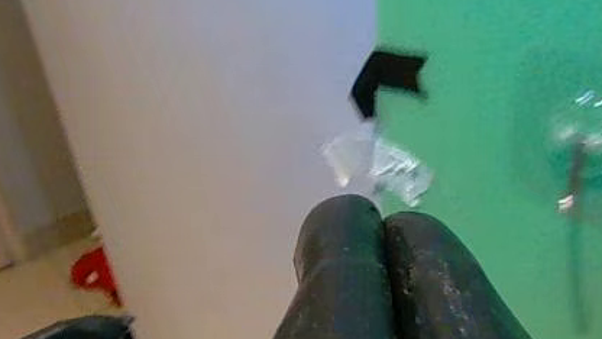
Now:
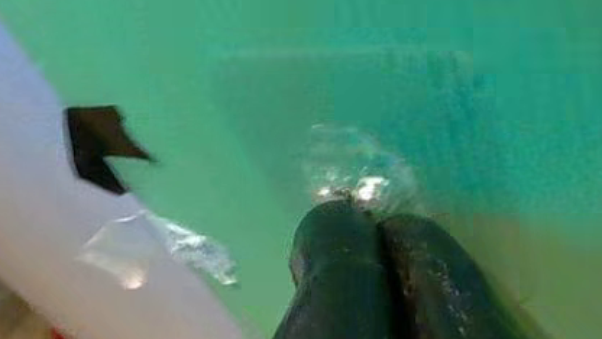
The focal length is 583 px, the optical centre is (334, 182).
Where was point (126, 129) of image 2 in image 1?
[419, 74]
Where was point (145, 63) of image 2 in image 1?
[480, 37]
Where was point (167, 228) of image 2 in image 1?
[386, 153]
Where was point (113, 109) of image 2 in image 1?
[421, 60]
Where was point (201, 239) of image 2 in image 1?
[415, 164]
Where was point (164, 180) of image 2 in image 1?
[418, 116]
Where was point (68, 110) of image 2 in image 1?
[377, 53]
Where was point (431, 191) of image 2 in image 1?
out of view
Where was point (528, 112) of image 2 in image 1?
out of view
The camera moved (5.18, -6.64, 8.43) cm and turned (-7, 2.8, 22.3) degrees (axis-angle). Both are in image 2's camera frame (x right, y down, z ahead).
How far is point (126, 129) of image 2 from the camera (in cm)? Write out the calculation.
In image 1: (419, 74)
Lens distortion: small
Without the rotation = (419, 74) rotated by (7, -2.8, -22.3) degrees = (331, -19)
Parallax in x = 331 - 126 = 205 px
Pixels from centre = 331 - 334 = -3 px
Depth = (focal length × move right - pixels from centre × move ahead) / parallax = (583 × 5.18 - (-3) × 8.43) / 205 = (3019.94 - (-25.29)) / 205 = 3045.23 / 205 = 14.9 cm
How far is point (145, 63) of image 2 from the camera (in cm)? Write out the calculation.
In image 1: (480, 37)
Lens distortion: small
Without the rotation = (480, 37) rotated by (7, -2.8, -22.3) degrees = (375, -80)
Parallax in x = 375 - 145 = 230 px
Pixels from centre = 375 - 334 = 41 px
Depth = (focal length × move right - pixels from centre × move ahead) / parallax = (583 × 5.18 - 41 × 8.43) / 230 = (3019.94 - 345.63) / 230 = 2674.31 / 230 = 11.6 cm
